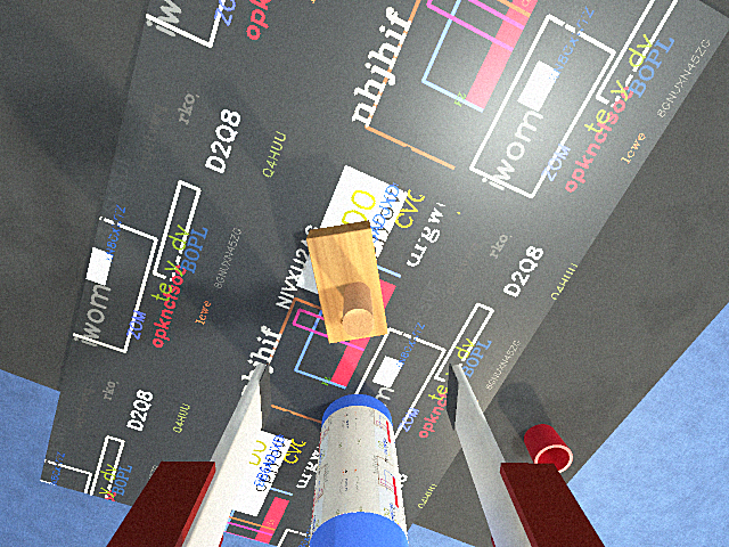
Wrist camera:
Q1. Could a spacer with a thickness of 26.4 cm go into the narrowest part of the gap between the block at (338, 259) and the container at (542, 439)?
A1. No.

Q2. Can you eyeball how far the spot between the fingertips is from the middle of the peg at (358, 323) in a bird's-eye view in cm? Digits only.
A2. 0.5

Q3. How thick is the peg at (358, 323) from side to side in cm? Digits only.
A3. 1.9

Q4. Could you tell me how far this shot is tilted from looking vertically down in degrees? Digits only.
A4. 20

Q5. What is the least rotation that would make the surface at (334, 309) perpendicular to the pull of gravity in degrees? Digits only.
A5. 0

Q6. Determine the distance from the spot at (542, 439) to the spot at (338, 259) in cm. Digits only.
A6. 23.4

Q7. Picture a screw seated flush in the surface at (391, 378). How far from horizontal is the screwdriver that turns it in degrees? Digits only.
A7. 90

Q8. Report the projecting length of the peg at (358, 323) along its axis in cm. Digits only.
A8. 4.4

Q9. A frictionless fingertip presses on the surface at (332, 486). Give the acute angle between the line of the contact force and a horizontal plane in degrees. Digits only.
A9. 0

